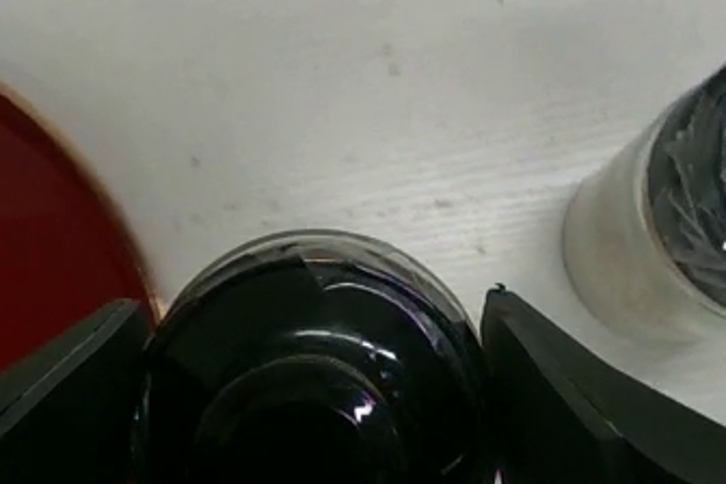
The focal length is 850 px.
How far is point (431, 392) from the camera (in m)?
0.117
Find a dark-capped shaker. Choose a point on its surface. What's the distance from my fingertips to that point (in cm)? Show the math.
Where the fingertips would meet: pixel (314, 316), depth ≈ 14.9 cm
Dark-capped shaker: pixel (312, 422), depth ≈ 10.7 cm
Forward = object depth - fingertip depth = 10.7 - 14.9 = -4.2 cm
Right of the fingertips ≈ 0.1 cm
Down from the fingertips ≈ 0.8 cm
Distance = sqrt(forward^2 + right^2 + down^2) = sqrt((-4.2)^2 + 0.1^2 + 0.8^2) = 4.3 cm
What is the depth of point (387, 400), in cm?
11.2
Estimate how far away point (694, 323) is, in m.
0.218
